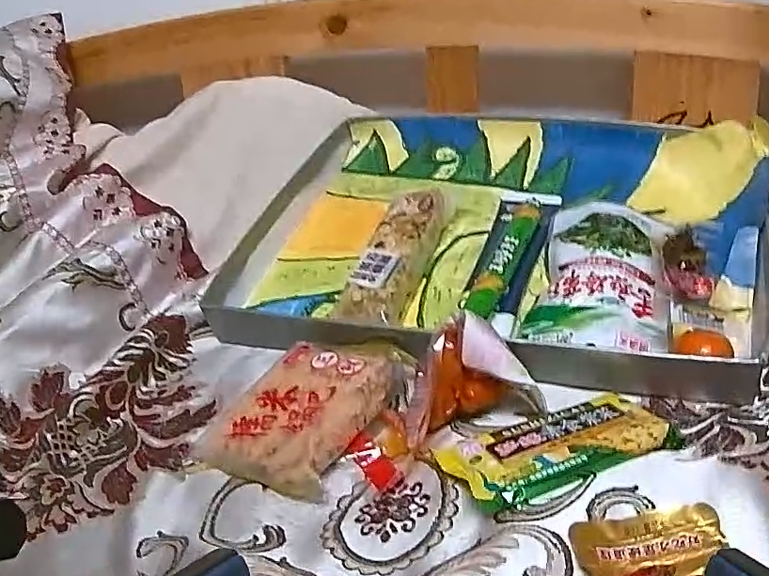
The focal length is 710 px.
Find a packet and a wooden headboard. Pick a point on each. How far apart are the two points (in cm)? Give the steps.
Packet: at (528, 460), depth: about 31.4 cm
Wooden headboard: at (701, 54), depth: about 55.7 cm
Offset in the image plane: about 37.5 cm
Depth offset = 55.7 - 31.4 = 24.3 cm
Distance = sqrt(offset in the image plane^2 + depth offset^2) = sqrt(37.5^2 + 24.3^2) = 44.7 cm
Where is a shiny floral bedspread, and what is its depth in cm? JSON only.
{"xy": [27, 354], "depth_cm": 38.2}
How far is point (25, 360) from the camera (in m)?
0.379
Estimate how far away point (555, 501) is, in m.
0.292
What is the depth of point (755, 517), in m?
0.271
